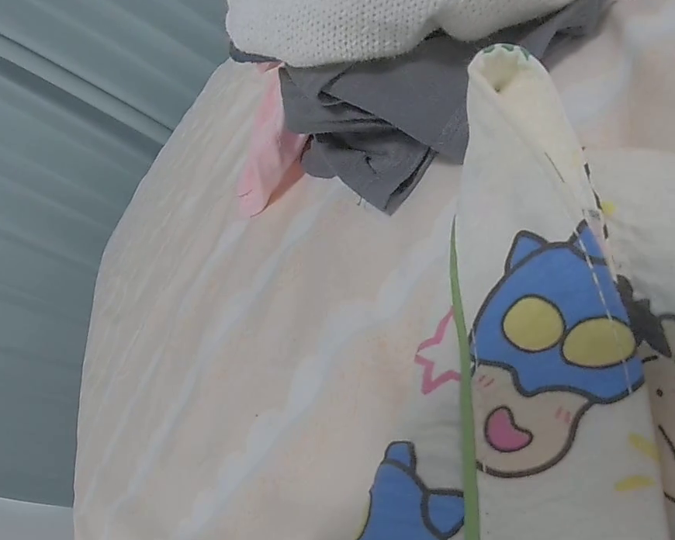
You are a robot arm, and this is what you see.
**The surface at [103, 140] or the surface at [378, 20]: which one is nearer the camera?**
That's the surface at [378, 20].

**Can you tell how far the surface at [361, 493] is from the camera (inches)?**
Approximately 3.9 in.

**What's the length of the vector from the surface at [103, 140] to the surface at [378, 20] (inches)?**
Looks like 46.8 in.

